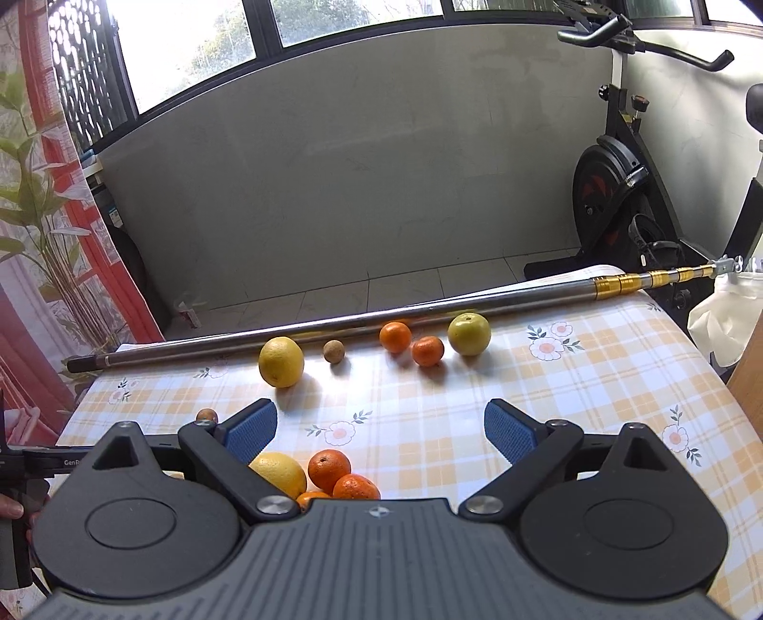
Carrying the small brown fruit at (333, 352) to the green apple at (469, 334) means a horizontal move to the right in the frame.
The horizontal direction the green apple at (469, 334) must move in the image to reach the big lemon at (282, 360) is left.
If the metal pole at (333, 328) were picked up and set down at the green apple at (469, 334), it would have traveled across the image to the right.
